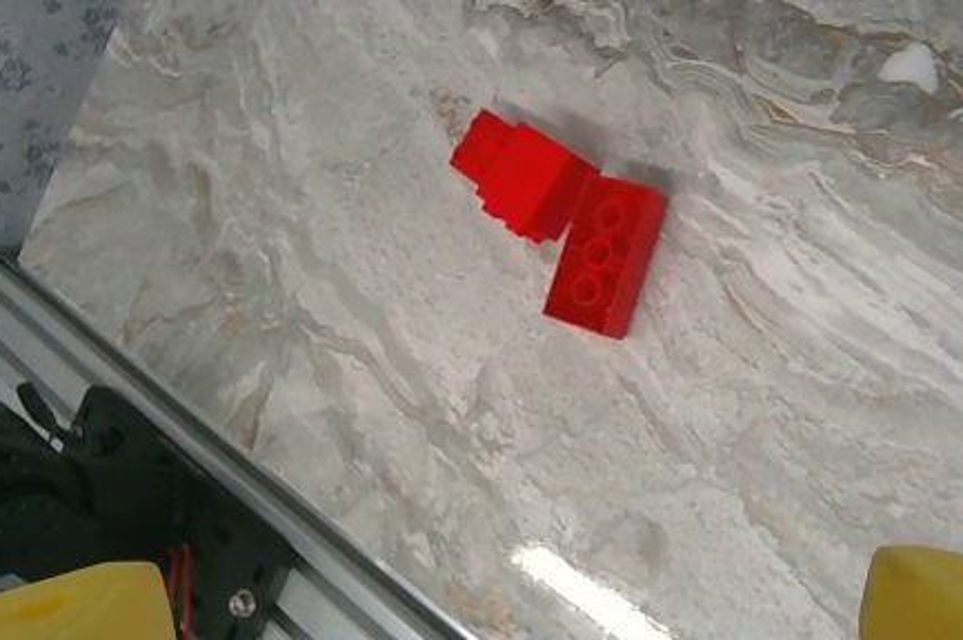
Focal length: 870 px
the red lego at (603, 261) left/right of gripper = right
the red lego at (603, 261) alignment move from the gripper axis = 4.1 cm to the right and 8.3 cm down
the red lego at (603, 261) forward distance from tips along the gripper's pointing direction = 26.5 cm
